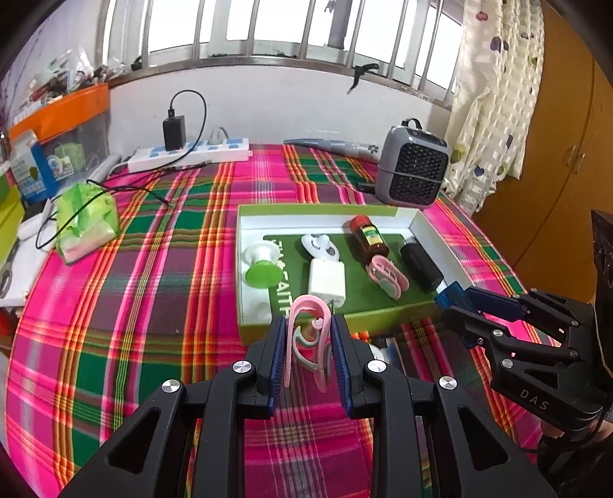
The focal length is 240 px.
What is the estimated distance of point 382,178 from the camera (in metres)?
0.331

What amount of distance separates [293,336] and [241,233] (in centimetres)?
17.3

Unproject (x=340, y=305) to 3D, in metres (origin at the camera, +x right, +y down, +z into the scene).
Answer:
(0.030, 0.040, 0.205)

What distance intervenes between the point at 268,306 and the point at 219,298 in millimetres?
45

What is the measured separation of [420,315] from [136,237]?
1.075 ft

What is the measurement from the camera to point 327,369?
0.364 feet

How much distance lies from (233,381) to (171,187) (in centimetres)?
35.3

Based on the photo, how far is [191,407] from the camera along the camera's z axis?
0.061 metres

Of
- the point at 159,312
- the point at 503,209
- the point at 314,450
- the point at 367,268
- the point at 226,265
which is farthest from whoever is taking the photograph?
the point at 503,209

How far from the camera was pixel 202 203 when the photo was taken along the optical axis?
29.6 cm

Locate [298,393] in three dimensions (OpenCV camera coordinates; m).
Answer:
(-0.005, 0.097, 0.153)

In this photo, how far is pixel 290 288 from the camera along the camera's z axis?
0.217 meters

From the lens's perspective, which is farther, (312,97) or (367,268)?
(312,97)

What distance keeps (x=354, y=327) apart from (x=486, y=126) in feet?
2.456

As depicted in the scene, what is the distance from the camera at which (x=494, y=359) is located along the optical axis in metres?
0.093

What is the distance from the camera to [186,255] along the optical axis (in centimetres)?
22.9

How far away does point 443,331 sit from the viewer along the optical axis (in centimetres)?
20.6

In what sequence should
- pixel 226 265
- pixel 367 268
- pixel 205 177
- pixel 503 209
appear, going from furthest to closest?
1. pixel 503 209
2. pixel 205 177
3. pixel 367 268
4. pixel 226 265

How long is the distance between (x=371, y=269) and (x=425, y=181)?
195 mm

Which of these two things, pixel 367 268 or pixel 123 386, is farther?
pixel 367 268

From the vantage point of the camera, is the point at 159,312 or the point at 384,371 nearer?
the point at 384,371

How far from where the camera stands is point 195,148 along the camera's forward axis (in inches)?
15.02

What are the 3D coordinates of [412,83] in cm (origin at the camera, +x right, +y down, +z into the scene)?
(36.5, -60.8, 58.2)
